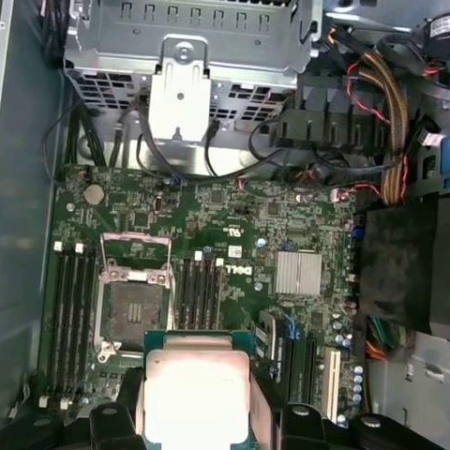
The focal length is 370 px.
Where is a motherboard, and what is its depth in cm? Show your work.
Location: (153, 253)
Endpoints: (46, 288), (346, 300)
Span in pixels = sqrt((346 - 46)**2 + (300 - 288)**2) = 300 px
Actual span ~ 30.2 cm
Distance = focal length * actual span / span in pixels = 370 * 30.2 / 300 = 37.2 cm
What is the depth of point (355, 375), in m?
0.364
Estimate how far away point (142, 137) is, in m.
0.387
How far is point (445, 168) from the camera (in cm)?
29.2
